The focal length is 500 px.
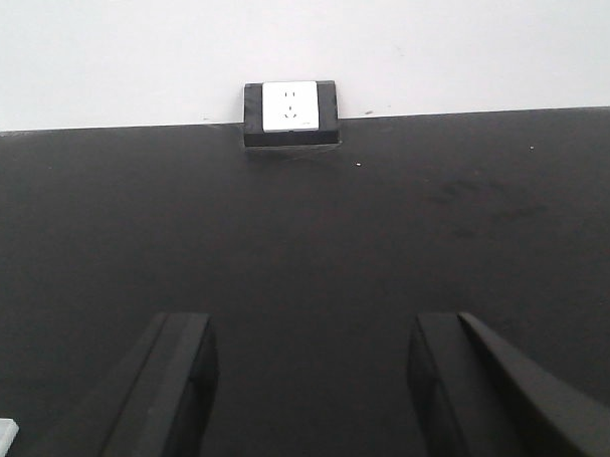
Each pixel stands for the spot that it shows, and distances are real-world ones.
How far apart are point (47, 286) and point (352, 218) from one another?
1.150 feet

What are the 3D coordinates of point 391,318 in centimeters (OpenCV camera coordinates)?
(8.4, 8.8, 48.5)

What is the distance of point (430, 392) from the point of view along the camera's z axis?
0.097 metres

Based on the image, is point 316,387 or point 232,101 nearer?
point 316,387

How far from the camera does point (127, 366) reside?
9.1 cm

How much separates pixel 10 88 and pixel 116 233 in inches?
14.84

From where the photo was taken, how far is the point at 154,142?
792mm

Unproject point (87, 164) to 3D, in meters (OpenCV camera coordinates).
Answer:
(-0.322, -0.096, 0.744)

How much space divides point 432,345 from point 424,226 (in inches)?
20.04

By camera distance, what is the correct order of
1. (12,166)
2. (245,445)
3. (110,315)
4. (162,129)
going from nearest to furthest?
(245,445) < (110,315) < (12,166) < (162,129)

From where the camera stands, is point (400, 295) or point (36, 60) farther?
point (36, 60)

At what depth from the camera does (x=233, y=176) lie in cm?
70.3

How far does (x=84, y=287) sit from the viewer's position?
538mm

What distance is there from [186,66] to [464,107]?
0.458 m

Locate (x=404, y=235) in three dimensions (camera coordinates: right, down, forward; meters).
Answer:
(0.118, 0.008, 0.584)

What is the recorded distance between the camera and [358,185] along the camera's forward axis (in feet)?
2.203

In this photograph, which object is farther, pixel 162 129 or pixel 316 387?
pixel 162 129

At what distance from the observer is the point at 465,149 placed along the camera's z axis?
73.5 centimetres

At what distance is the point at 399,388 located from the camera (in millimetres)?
426

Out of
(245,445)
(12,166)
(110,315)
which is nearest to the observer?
(245,445)

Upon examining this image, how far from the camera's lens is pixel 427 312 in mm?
490

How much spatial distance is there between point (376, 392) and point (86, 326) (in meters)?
0.286

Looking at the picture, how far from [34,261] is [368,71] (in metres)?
0.542
